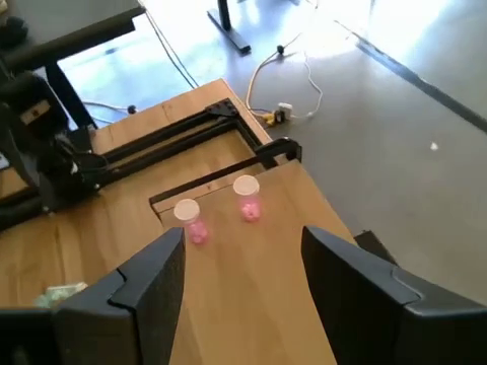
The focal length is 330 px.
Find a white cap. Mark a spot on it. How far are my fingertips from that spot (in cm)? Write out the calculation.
Where the fingertips would meet: pixel (249, 239), depth ~ 10.9 cm
White cap: pixel (246, 184), depth ~ 35.3 cm
Forward = object depth - fingertip depth = 35.3 - 10.9 = 24.4 cm
Right of the fingertips ~ 2.0 cm
Down from the fingertips ~ -1.7 cm
Distance = sqrt(forward**2 + right**2 + down**2) = sqrt(24.4**2 + 2.0**2 + (-1.7)**2) = 24.5 cm
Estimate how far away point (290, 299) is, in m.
0.33
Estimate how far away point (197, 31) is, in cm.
272.8
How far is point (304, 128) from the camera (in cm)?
187.0
